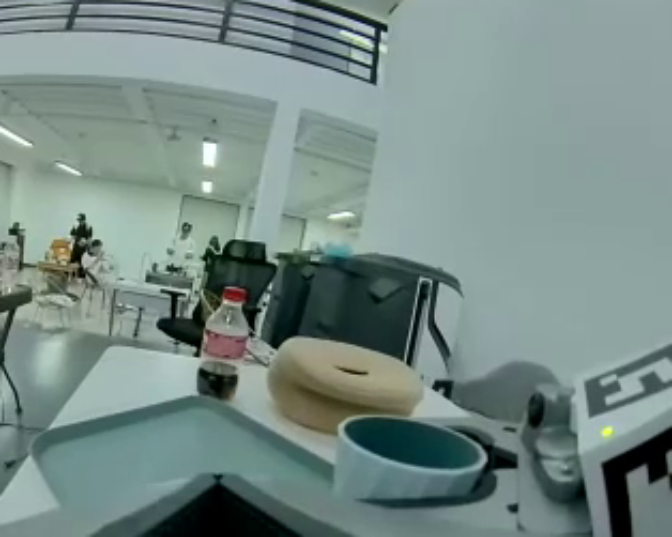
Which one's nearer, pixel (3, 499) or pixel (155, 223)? pixel (3, 499)
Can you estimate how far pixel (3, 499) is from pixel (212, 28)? ~3.66 m
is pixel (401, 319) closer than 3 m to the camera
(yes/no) yes
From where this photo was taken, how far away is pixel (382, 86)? ~3.13 m
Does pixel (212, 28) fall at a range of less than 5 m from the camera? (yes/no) yes
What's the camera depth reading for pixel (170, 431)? ~0.29 m
